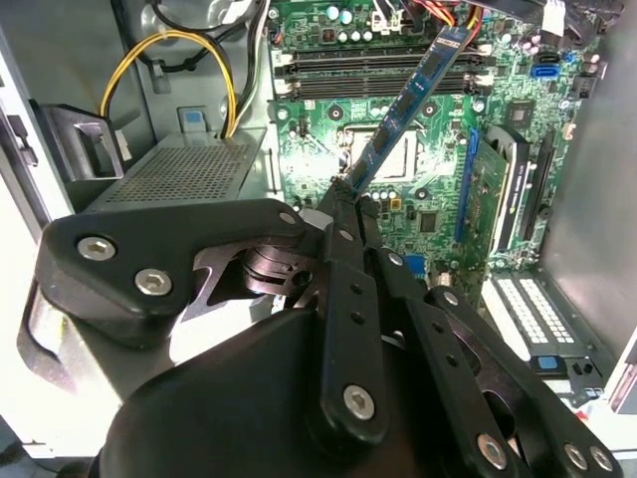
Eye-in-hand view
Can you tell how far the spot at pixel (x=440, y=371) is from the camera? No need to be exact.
8 centimetres
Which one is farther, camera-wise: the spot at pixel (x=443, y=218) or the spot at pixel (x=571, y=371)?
the spot at pixel (x=443, y=218)
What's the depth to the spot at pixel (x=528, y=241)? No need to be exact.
38 centimetres
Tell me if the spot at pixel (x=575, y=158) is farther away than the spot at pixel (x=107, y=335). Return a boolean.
true
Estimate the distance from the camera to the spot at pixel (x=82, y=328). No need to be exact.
7 centimetres
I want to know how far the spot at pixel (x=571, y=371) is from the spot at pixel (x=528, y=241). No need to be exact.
13 centimetres
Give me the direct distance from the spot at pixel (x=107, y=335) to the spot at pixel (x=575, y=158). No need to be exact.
37 centimetres
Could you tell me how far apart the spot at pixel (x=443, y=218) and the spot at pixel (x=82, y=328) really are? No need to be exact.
34 centimetres
